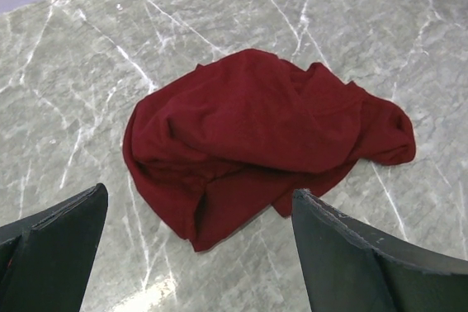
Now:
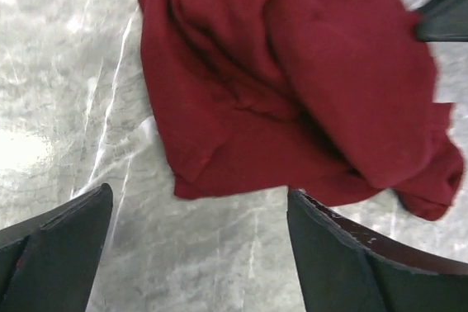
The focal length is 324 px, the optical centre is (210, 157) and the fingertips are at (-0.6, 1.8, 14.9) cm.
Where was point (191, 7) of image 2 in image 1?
[141, 155]
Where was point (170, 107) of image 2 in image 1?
[160, 208]
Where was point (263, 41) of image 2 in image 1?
[184, 146]
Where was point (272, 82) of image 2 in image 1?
[207, 160]
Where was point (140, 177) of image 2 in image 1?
[174, 253]
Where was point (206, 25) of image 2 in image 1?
[154, 158]
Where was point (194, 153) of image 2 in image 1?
[185, 222]
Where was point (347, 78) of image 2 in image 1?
[240, 132]
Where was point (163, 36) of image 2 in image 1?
[139, 176]
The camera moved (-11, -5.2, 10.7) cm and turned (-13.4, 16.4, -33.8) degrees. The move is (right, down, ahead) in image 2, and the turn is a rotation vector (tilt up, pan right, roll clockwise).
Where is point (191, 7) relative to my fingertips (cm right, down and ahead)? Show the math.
In image 1: (141, 155)
Lens distortion: small
Without the rotation = (141, 155) rotated by (13.4, -16.4, 33.8) degrees = (74, 3)
Disparity in x = 74 - 191 = -117 px
Pixels from centre = 74 - 210 = -136 px
Depth = (focal length * move right - pixels from centre * move ahead) / disparity = (324 * (-11) - (-136) * 10.7) / (-117) = (-3564 - (-1455.2)) / (-117) = -2108.8 / (-117) = 18.0 cm
Right of the camera = (x - centre x) * depth / focal length = (191 - 210) * 18.0 / 324 = -1.1 cm
Down from the camera = (y - centre y) * depth / focal length = (7 - 157) * 18.0 / 324 = -8.3 cm
From the fingertips = (right, down, depth) - fingertips = (-1.1, -8.3, 18.0) - (-0.6, 1.8, 14.9) = (-0.5, -10.1, 3.1) cm
Between the fingers? no
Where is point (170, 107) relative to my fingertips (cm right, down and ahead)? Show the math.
In image 1: (160, 208)
Lens distortion: small
Without the rotation = (160, 208) rotated by (13.4, -16.4, 33.8) degrees = (63, 68)
Disparity in x = 63 - 170 = -107 px
Pixels from centre = 63 - 210 = -147 px
Depth = (focal length * move right - pixels from centre * move ahead) / disparity = (324 * (-11) - (-147) * 10.7) / (-107) = (-3564 - (-1572.9)) / (-107) = -1991.1 / (-107) = 18.6 cm
Right of the camera = (x - centre x) * depth / focal length = (170 - 210) * 18.6 / 324 = -2.3 cm
Down from the camera = (y - centre y) * depth / focal length = (107 - 157) * 18.6 / 324 = -2.9 cm
From the fingertips = (right, down, depth) - fingertips = (-2.3, -2.9, 18.6) - (-0.6, 1.8, 14.9) = (-1.7, -4.7, 3.7) cm
Between the fingers? no
